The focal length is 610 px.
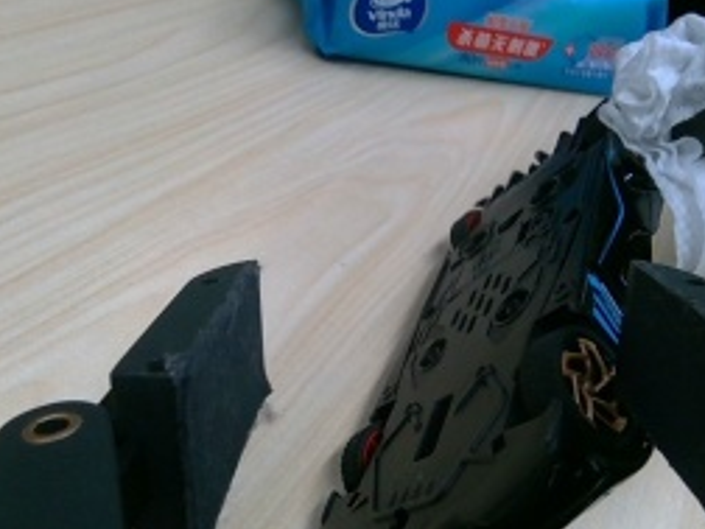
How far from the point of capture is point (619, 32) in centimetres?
31.0

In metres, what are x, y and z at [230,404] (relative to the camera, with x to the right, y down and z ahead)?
(-0.017, 0.020, 0.086)

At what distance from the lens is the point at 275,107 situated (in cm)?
26.1

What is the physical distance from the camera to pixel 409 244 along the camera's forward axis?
215mm

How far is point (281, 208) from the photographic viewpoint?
8.45 inches

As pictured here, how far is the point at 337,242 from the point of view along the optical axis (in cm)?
20.9

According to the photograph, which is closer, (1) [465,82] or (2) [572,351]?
(2) [572,351]

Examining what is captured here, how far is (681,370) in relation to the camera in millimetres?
77

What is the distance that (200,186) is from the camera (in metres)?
0.214

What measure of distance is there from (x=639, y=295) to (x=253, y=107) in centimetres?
20.3

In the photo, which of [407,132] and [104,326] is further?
[407,132]

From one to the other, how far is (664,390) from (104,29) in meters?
0.277

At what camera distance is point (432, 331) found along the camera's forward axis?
0.546 ft

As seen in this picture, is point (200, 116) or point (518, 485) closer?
point (518, 485)

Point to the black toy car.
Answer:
(510,348)

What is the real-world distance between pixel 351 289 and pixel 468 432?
0.100 m

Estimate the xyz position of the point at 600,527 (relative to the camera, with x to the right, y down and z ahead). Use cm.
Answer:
(6.4, 6.8, 15.2)
